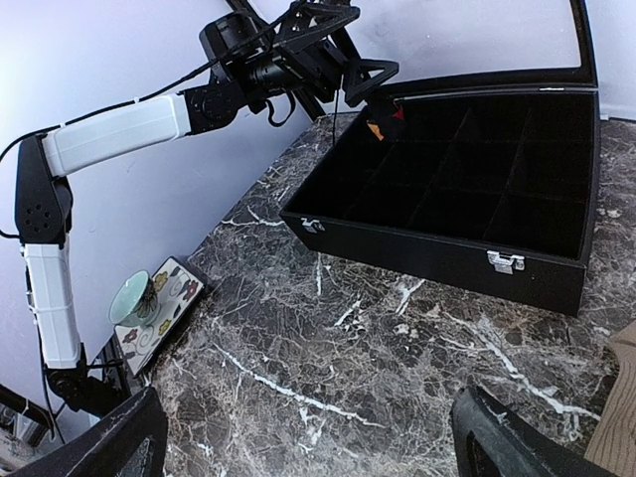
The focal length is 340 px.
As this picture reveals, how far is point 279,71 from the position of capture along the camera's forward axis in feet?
1.191

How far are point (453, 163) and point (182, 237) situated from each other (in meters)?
0.567

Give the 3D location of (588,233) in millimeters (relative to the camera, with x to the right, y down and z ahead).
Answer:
(204, -5, 190)

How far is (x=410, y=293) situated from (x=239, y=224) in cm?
39.9

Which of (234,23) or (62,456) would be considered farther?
(234,23)

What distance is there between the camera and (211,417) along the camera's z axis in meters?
0.368

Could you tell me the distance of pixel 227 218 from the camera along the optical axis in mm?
696

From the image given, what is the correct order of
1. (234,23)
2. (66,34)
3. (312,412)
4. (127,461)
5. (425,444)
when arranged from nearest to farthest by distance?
(127,461), (425,444), (312,412), (234,23), (66,34)

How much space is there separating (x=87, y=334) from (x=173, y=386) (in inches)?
13.44

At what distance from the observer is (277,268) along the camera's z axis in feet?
1.614

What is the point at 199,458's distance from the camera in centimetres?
33.3

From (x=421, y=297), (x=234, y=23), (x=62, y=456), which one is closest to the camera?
(x=62, y=456)

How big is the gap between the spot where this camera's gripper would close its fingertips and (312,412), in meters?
0.247

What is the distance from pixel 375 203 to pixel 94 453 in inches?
14.65

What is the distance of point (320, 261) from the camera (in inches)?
17.77

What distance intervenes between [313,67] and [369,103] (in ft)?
0.463

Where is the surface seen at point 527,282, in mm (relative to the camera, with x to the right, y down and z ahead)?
(176, 35, 234)

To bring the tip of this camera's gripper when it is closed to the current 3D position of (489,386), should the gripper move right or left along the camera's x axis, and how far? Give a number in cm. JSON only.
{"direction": "right", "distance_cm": 14.8}

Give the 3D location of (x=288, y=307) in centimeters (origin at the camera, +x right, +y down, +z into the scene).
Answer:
(-2.5, 8.7, 42.7)

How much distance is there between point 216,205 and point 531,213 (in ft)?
2.049

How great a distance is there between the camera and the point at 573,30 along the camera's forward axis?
0.260m

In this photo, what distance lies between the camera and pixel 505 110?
0.353 metres

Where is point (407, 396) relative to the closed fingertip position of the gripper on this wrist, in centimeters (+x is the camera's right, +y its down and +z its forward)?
(8.7, 8.6, 17.7)

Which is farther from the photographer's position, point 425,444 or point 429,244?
point 429,244

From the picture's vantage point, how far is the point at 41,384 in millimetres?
555

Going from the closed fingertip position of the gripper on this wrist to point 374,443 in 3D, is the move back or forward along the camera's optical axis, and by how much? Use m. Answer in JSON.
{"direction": "forward", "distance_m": 0.163}

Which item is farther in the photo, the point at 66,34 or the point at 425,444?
the point at 66,34
